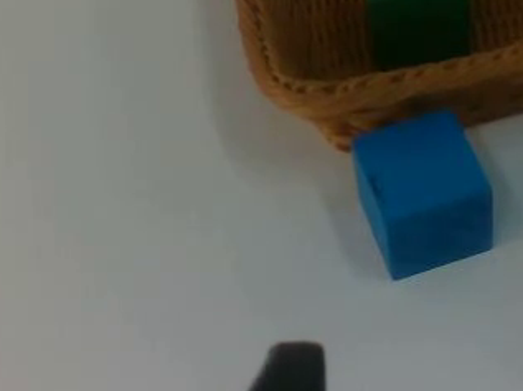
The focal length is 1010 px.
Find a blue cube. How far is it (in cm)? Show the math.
Location: (423, 190)
Endpoints: (402, 122), (448, 262)
Apparent size = √((448 - 402)² + (262 - 122)²) = 147 px
True size ≈ 6.6 cm
Depth = focal length · true size / apparent size = 1010 · 6.6 / 147 = 45.3 cm
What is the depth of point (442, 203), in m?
0.424
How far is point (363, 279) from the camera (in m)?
0.460
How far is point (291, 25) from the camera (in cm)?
54.1
